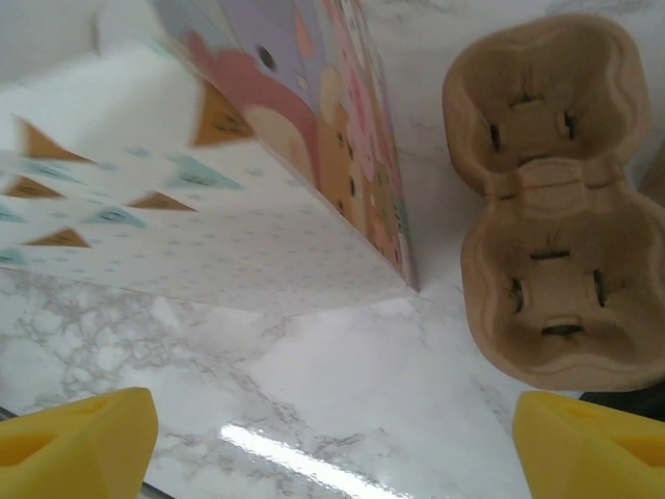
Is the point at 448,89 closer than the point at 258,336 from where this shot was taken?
Yes

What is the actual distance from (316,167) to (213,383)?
286 mm

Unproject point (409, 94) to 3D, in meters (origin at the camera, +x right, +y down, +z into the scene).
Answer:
(0.064, -0.130, 0.334)

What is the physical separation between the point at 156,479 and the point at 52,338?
7.22 inches

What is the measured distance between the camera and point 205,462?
0.327m

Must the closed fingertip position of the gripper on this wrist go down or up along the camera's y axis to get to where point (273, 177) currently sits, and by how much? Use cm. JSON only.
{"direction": "up", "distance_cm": 5.2}

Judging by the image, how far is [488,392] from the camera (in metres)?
0.271

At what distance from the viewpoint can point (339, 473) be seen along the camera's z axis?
0.291m

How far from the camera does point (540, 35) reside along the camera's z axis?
245mm

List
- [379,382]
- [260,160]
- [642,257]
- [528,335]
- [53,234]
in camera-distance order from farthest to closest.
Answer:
[379,382]
[528,335]
[642,257]
[53,234]
[260,160]

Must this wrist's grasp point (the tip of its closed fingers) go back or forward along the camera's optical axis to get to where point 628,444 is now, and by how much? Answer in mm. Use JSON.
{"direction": "back", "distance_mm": 24}

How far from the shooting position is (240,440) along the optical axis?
1.053ft

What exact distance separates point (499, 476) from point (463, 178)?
0.627 feet

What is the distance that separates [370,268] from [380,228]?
0.065 ft

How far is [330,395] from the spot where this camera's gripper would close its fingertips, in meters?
0.223

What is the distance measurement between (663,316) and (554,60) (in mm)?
162

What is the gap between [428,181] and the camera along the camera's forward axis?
313 mm

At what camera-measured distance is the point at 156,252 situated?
0.140 metres

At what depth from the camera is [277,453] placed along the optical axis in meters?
0.309

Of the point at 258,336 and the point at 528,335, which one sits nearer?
the point at 528,335

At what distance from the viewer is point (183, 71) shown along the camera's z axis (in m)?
0.057

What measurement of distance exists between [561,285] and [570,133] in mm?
100

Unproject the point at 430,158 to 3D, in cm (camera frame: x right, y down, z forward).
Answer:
(7.6, -7.3, 31.6)

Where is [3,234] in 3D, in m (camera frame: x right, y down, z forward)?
(-0.091, -0.005, 0.112)

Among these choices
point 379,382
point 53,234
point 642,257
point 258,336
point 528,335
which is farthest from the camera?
point 258,336

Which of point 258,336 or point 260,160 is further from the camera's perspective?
point 258,336

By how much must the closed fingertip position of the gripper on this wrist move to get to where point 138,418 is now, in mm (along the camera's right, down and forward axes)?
(-42, -1, -6)
